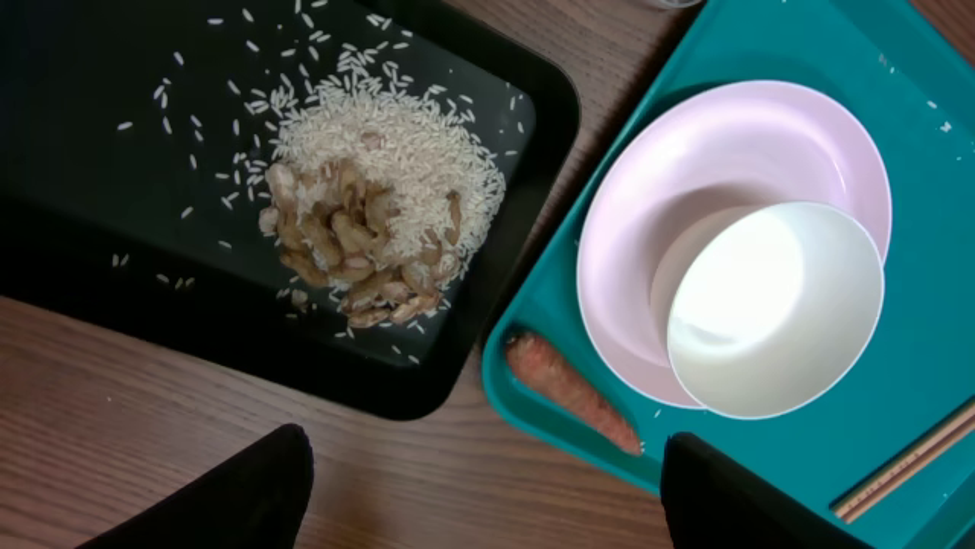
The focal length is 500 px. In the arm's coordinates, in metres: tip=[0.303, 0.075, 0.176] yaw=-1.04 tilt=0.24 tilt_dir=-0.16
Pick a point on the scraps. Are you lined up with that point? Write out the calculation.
Scraps: pixel (374, 206)
Spot straight below the gripper: (437, 254)
Error right in the image ≈ -0.030 m
Error up in the image ≈ 0.027 m
Image right, in the arm's axes = (cos(yaw), sin(yaw)) = (cos(-1.04), sin(-1.04)) = (0.506, -0.862)
Image up, in the arm's axes = (-sin(yaw), cos(yaw)) = (0.862, 0.506)
Move = error right × image right + error up × image up = -0.030 × (0.506, -0.862) + 0.027 × (0.862, 0.506) = (0.008, 0.040) m
Goal = tip + move = (0.303, 0.075) + (0.008, 0.040) = (0.311, 0.115) m
Length of the move = √(0.008² + 0.040²) = 0.041 m
Lined up (within 0.02 m)? 0.041 ≥ 0.02, so no
